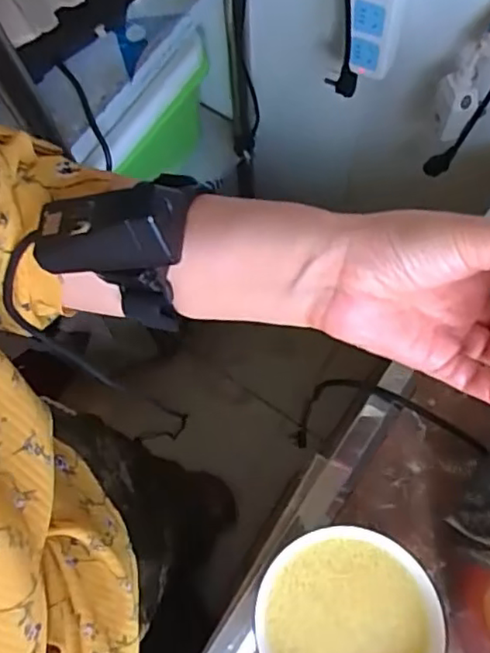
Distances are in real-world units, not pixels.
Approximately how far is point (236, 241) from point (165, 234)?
0.042 m

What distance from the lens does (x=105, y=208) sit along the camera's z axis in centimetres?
26.0

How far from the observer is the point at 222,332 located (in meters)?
1.243

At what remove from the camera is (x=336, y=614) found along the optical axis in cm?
48.2

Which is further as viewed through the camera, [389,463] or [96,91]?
[96,91]

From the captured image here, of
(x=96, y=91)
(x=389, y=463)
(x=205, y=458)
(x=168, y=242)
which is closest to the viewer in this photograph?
(x=168, y=242)

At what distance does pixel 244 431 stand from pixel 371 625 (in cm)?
81.2

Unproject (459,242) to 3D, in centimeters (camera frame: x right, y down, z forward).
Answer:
(8.9, -3.5, 25.4)

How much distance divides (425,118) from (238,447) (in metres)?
0.769

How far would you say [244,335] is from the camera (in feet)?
4.061

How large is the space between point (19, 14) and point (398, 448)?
532 millimetres

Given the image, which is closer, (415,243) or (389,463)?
(415,243)

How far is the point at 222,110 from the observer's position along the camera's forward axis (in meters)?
1.028

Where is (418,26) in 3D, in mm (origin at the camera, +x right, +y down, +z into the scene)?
(184, -319, 642)

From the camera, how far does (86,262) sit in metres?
0.278

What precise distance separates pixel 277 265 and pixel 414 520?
0.355 meters

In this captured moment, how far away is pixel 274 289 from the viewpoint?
28.6cm

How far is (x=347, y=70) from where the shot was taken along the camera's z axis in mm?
676

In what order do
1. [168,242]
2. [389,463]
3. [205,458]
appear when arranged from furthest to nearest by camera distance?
[205,458] → [389,463] → [168,242]

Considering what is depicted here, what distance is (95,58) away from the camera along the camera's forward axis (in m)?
0.629

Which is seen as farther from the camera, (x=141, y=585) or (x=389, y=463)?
(x=389, y=463)

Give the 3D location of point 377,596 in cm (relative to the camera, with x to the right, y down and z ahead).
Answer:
(10.1, 20.6, 48.4)

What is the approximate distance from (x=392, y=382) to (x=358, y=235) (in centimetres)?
32.4
